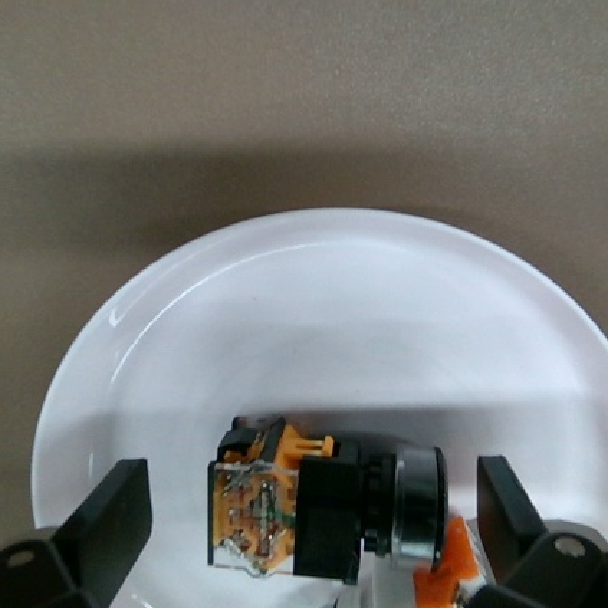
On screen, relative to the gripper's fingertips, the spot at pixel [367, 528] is lower.
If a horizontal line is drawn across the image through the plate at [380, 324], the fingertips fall below it.
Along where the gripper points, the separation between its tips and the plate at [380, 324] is 0.5 centimetres.
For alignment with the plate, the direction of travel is right.
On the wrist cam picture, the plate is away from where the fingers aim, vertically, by 4.2 centimetres up.
